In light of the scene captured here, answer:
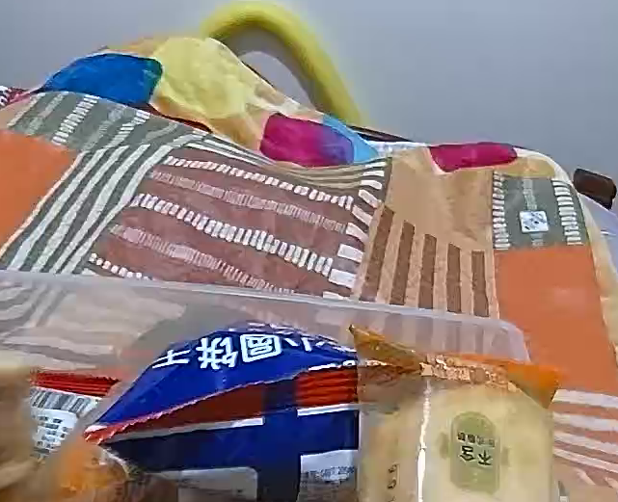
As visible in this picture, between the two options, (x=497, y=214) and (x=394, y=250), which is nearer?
(x=394, y=250)

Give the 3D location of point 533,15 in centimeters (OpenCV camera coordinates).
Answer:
(54.5, -58.4, 128.9)

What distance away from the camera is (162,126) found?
0.626m

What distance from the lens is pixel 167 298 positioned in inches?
8.25

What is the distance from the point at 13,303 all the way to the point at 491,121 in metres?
1.414

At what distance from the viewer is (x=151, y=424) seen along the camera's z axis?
0.428 feet

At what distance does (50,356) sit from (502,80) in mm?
1396

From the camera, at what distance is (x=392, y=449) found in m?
0.116

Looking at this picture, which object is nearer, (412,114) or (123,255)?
(123,255)

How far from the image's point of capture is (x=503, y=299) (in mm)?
491

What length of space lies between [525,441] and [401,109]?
4.708ft

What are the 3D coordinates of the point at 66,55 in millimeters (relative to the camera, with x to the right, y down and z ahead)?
(-635, -570, 1496)

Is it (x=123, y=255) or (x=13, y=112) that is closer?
(x=123, y=255)

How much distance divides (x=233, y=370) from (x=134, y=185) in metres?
0.392

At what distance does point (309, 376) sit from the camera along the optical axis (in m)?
0.145

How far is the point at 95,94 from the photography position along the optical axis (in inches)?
25.77

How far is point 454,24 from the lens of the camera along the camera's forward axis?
4.394 ft

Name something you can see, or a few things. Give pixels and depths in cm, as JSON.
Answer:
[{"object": "blue packet", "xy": [231, 405], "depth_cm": 13.8}]
